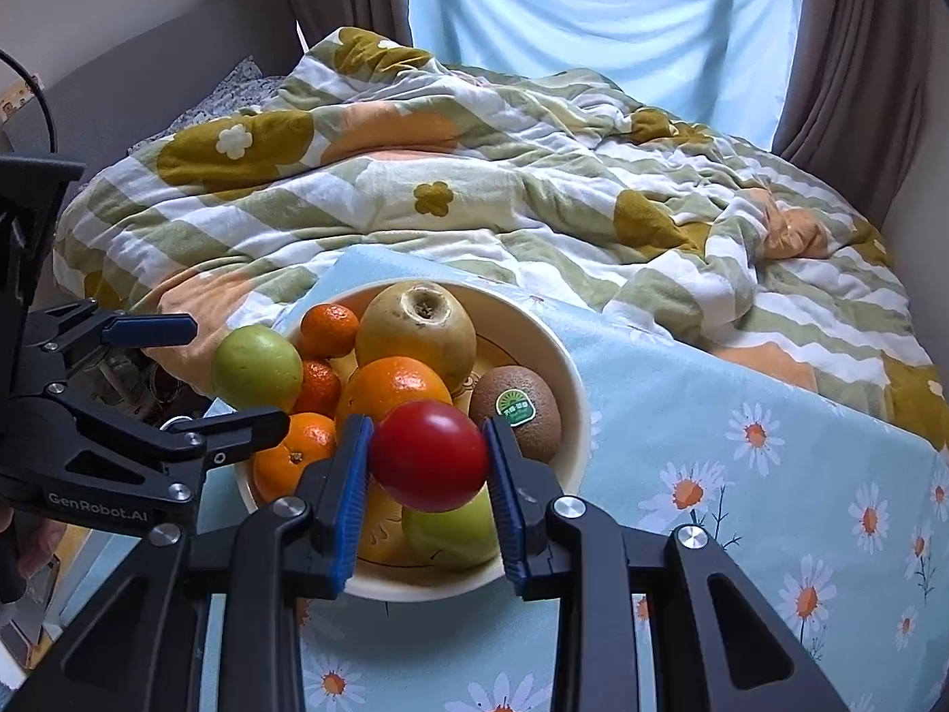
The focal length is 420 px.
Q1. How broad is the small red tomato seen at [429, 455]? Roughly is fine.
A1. Around 3 centimetres, I'd say.

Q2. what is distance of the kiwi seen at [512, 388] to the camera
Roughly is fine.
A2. Estimated at 22 centimetres.

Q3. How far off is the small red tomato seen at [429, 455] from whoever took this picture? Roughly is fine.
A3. Depth: 10 centimetres.

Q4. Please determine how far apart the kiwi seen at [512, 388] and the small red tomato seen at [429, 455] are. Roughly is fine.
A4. About 12 centimetres apart.

